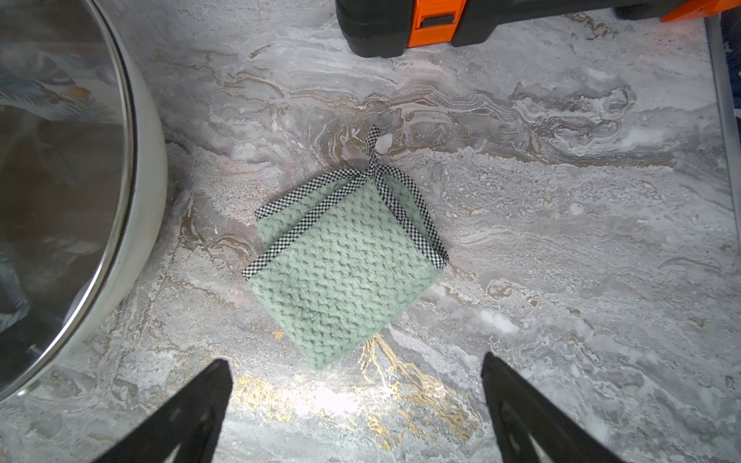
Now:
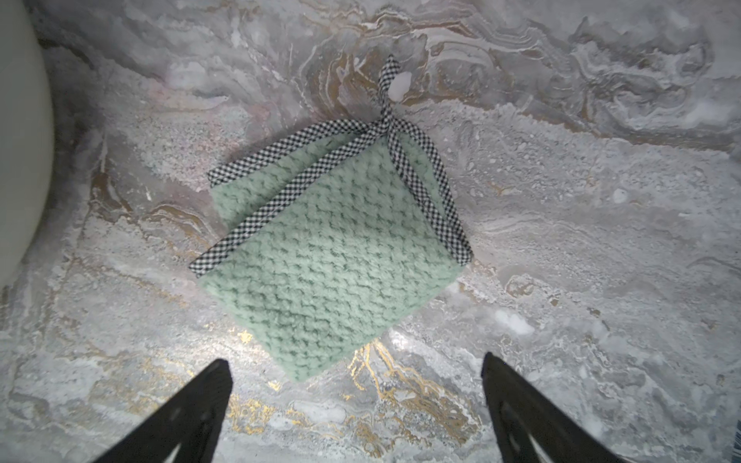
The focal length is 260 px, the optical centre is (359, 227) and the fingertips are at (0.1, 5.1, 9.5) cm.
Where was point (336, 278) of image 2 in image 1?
[344, 283]
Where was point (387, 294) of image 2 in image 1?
[382, 293]
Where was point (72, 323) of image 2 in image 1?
[160, 324]
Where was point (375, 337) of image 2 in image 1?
[377, 332]
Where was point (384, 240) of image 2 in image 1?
[378, 251]
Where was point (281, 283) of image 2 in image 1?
[303, 286]
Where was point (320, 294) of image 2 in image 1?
[332, 296]
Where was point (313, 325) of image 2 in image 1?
[327, 320]
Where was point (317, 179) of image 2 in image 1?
[327, 210]
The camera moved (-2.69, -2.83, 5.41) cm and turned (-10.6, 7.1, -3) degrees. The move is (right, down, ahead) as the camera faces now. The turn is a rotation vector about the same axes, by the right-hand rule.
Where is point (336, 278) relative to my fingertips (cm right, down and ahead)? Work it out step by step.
Same point in image 1: (344, 283)
Lens distortion: small
Without the rotation = (344, 283) rotated by (10.6, -7.1, 3) degrees = (310, 233)
Disparity in y = 233 − 278 = -45 px
Pixels from centre = 233 − 227 = 6 px
Depth = (focal length × move down − pixels from centre × move ahead) ÷ disparity = (260 × (-2.83) − 6 × 5.41) ÷ (-45) = (-735.8 − 32.46) ÷ (-45) = -768.26 ÷ (-45) = 17.1 cm
Right of the camera ≈ -1.5 cm
Down from the camera ≈ 3.1 cm
Offset = (right, down, depth) − fingertips = (-1.5, 3.1, 17.1) − (0.1, 5.1, 9.5) = (-1.6, -2.0, 7.6) cm
Is that point where the fingertips would close? no
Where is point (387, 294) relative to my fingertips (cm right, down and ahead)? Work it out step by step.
Same point in image 1: (382, 293)
Lens distortion: small
Without the rotation = (382, 293) rotated by (10.6, -7.1, 3) degrees = (347, 244)
Disparity in y = 244 − 294 = -50 px
Pixels from centre = 244 − 227 = 17 px
Depth = (focal length × move down − pixels from centre × move ahead) ÷ disparity = (260 × (-2.83) − 17 × 5.41) ÷ (-50) = (-735.8 − 91.97) ÷ (-50) = -827.77 ÷ (-50) = 16.6 cm
Right of the camera ≈ 1.8 cm
Down from the camera ≈ 4.0 cm
Offset = (right, down, depth) − fingertips = (1.8, 4.0, 16.6) − (0.1, 5.1, 9.5) = (1.7, -1.1, 7.1) cm
Is that point where the fingertips would close? no
